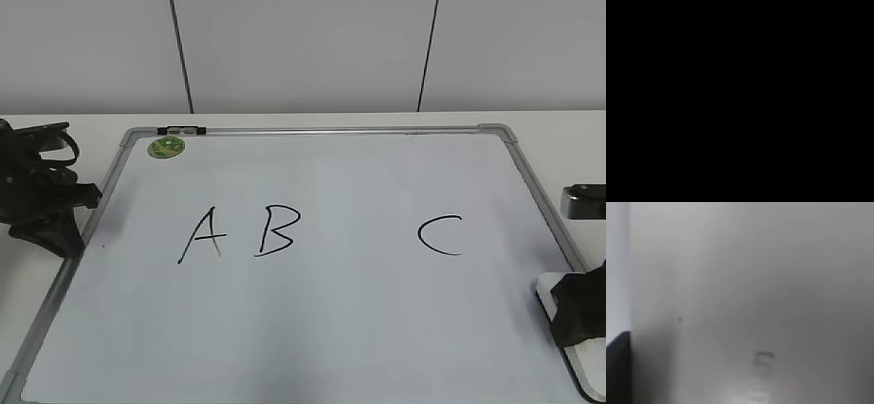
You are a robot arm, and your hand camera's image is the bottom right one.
> For this image, determine the depth of the eraser at column 772, row 224. (in mm)
96 mm.
> Can you tell how far point column 748, row 250 is from the camera (mm)?
98 mm.
> the depth at point column 772, row 239 (mm)?
97 mm.
> Find out if point column 790, row 403 is farther than 200 mm from the camera
No.
> How far does point column 673, row 362 lie from the point of view of this shot (mm)?
106 mm.
> Is point column 654, row 280 less than 50 mm from the camera?
No.
